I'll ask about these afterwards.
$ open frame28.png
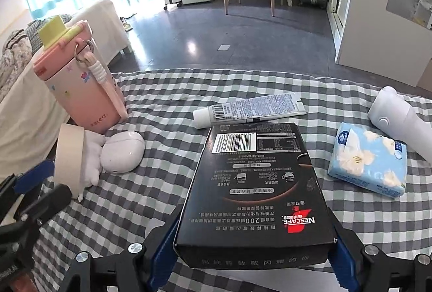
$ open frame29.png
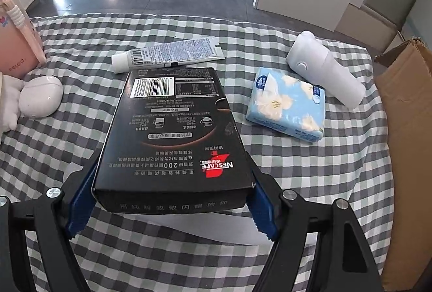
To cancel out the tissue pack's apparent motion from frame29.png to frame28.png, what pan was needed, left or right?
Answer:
right
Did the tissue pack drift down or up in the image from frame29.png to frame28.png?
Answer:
down
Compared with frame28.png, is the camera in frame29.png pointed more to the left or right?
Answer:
right
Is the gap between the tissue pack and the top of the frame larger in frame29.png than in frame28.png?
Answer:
no
